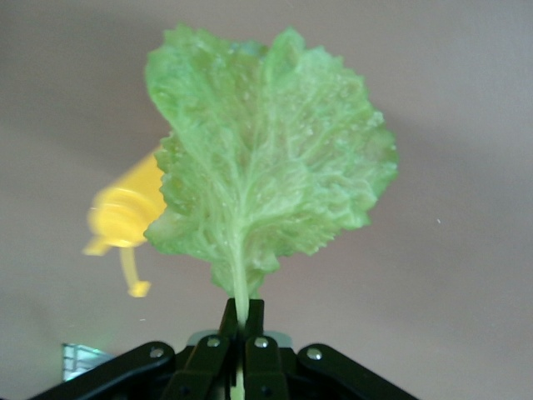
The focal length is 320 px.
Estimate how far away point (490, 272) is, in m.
0.389
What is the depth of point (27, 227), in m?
0.440
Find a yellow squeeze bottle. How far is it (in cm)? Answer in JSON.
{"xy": [125, 207], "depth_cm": 22.7}
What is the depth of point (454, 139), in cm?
31.8
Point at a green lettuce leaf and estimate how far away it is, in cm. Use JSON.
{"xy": [276, 158], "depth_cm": 13.3}
